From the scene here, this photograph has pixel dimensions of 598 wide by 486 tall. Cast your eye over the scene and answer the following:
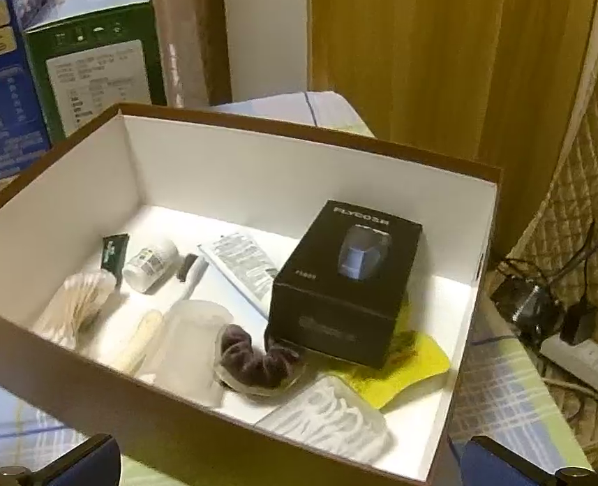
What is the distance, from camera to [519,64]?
773mm

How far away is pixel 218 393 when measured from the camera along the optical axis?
0.346 m

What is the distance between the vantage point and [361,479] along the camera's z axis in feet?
0.625

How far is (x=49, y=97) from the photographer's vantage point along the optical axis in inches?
17.85

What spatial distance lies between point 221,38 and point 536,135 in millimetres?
917

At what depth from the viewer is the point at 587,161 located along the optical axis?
75.1 centimetres

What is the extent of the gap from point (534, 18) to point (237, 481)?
0.796 m

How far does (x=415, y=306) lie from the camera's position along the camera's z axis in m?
0.405

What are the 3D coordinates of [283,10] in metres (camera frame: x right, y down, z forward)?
(-0.023, -0.366, 0.761)

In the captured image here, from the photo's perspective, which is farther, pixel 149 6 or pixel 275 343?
pixel 149 6

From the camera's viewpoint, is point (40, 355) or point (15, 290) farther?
point (15, 290)

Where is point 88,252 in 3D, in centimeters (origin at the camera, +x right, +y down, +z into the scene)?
(-19.5, 0.5, 45.8)

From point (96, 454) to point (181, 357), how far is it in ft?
0.902

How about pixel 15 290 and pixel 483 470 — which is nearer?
pixel 483 470

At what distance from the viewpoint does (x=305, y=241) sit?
0.358 m

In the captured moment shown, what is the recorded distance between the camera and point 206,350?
376 millimetres

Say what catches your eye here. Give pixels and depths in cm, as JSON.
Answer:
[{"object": "small white bottle", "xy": [151, 265], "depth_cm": 41.6}, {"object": "green carton", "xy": [98, 56], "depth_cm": 44.4}, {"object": "power strip", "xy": [589, 366], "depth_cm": 68.0}, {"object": "dark scrunchie", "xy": [258, 363], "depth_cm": 32.7}, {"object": "black shaver carton", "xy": [345, 286], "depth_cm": 32.0}, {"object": "yellow packet", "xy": [405, 373], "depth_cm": 33.0}]

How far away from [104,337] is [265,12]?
27.70 inches
